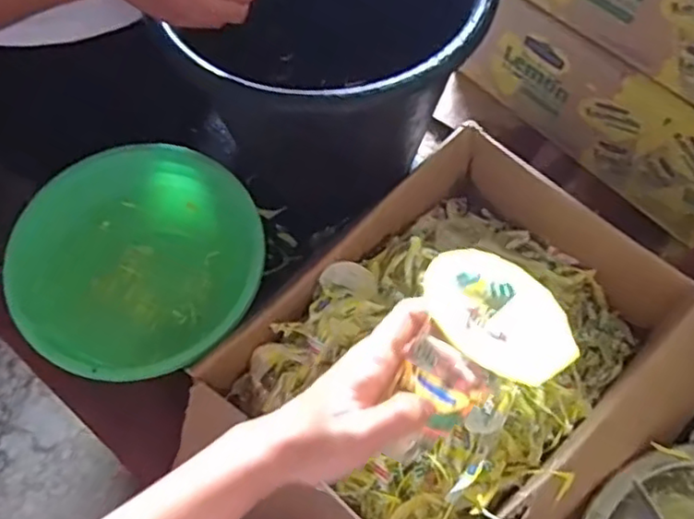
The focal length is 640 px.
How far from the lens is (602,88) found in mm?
646

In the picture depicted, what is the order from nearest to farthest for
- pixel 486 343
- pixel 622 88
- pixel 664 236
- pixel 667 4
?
pixel 486 343, pixel 667 4, pixel 622 88, pixel 664 236

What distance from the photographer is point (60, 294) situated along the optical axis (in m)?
0.609

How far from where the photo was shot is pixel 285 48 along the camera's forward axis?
75.2 centimetres

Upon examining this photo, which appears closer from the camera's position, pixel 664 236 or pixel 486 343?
pixel 486 343

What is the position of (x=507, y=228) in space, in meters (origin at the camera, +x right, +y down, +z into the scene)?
(0.162, -0.029, 0.659)

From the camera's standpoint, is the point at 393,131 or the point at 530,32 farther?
the point at 530,32

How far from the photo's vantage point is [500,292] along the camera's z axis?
12.62 inches

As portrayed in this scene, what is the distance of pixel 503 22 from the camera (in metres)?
0.696

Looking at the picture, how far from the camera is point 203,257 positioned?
64.5 cm

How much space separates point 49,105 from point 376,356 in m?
1.226

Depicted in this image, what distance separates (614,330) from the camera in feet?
1.988

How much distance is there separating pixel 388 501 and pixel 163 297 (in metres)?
0.310

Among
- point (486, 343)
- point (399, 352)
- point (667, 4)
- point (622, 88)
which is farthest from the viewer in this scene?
point (622, 88)

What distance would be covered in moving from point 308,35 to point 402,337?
50.8 centimetres

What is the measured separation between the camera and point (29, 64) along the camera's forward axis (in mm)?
1262

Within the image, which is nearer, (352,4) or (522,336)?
(522,336)

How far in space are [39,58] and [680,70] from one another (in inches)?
44.98

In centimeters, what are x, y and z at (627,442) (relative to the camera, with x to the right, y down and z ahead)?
(22.3, 14.7, 50.5)

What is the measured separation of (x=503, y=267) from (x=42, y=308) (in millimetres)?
450

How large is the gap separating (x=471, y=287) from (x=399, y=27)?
1.582ft

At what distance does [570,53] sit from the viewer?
65.1 centimetres

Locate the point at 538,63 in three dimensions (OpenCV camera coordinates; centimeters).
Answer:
(19.5, -19.7, 68.2)
